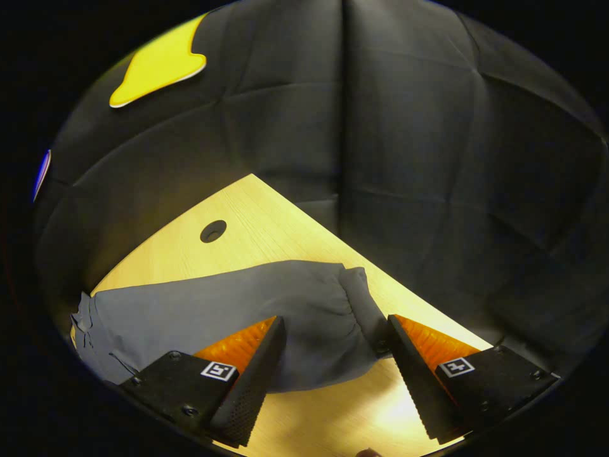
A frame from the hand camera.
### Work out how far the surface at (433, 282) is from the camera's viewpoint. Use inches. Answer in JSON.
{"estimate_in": 19.3}

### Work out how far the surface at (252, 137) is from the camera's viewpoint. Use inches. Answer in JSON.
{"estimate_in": 14.0}

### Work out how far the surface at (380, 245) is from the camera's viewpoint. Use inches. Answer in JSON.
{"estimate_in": 20.5}

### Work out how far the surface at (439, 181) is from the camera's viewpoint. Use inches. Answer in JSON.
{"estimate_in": 13.5}

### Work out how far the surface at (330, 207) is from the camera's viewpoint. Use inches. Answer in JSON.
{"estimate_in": 21.6}

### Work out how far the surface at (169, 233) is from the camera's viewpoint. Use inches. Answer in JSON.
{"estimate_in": 12.1}

